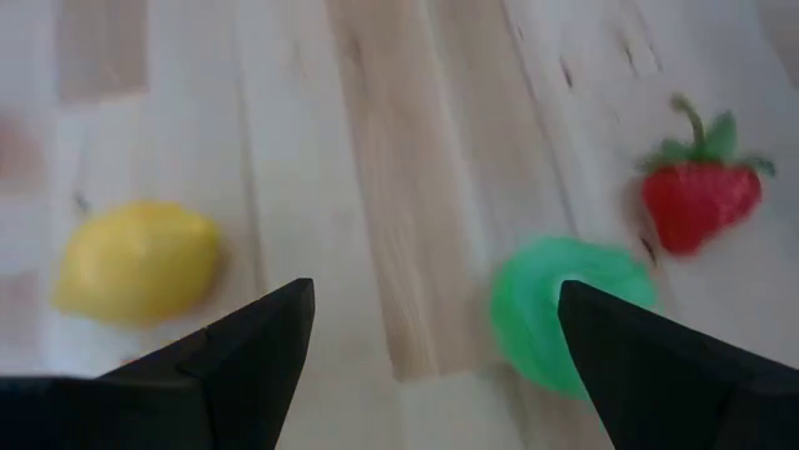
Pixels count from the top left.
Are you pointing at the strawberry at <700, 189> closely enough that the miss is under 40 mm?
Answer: no
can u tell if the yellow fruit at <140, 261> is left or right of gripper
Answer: left
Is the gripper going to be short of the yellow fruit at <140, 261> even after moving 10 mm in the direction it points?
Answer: yes
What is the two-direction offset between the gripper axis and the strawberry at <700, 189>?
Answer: 84 mm right, 22 mm up
